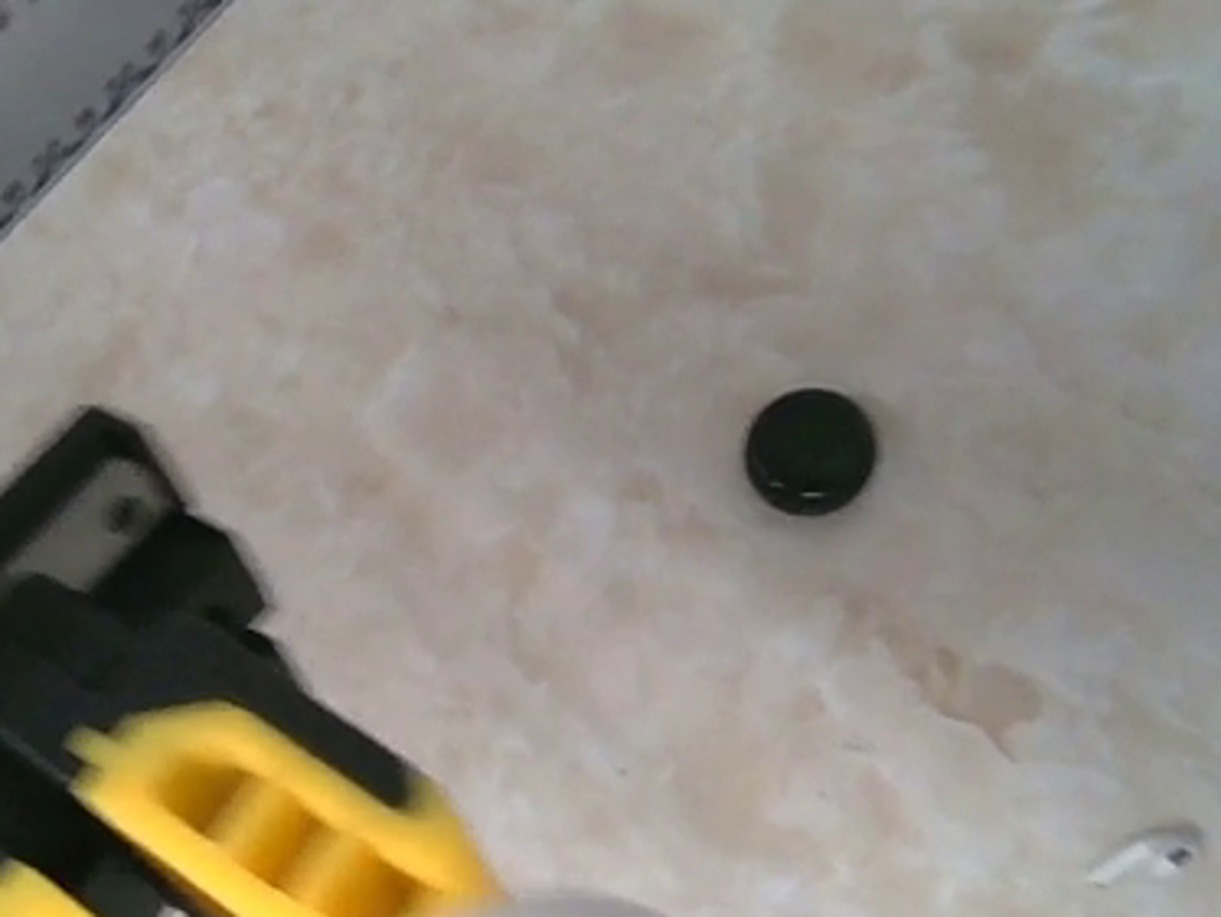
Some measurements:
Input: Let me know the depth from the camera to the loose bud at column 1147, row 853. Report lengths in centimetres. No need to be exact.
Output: 40 cm
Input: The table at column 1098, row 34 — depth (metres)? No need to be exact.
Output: 0.51 m
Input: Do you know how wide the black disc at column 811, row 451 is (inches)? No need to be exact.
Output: 2 in
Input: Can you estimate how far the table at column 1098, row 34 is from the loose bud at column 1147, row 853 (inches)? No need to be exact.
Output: 13 in
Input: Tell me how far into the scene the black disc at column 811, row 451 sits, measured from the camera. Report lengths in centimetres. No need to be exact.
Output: 47 cm
